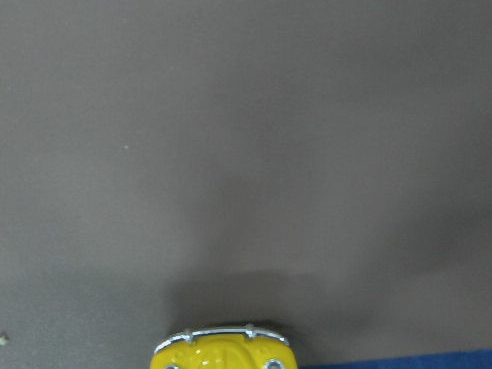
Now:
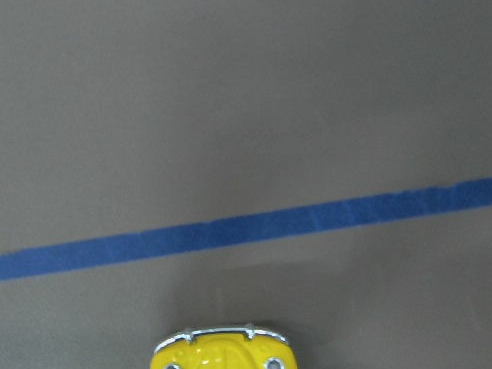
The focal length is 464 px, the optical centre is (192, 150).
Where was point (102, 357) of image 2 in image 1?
out of view
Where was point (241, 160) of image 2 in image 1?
[312, 311]
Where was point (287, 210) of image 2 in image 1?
[357, 357]
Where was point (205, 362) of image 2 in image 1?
moved
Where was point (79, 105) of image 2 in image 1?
[154, 259]
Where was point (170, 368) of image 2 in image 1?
moved
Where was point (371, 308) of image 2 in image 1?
out of view
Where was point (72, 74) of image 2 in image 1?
[148, 231]
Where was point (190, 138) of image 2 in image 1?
[262, 290]
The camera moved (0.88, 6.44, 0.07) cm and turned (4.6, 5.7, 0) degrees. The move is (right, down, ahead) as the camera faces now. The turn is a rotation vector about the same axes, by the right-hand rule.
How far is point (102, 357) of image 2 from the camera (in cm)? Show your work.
Match in image 1: out of view, so can't triangulate
Depth by eye ≈ 16.7 cm
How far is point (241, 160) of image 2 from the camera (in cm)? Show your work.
Match in image 1: (312, 311)
Lens distortion: small
With the camera's turn undone = (312, 311) rotated by (-4.6, -5.7, 0) degrees = (267, 350)
Disparity in y = 350 - 160 = 190 px
Pixels from centre = 350 - 150 = 200 px
Depth = (focal length × move down - pixels from centre × move ahead) / disparity = (464 × 6.44 - 200 × 0.07) / 190 = (2988.16 - 14) / 190 = 2974.16 / 190 = 15.7 cm
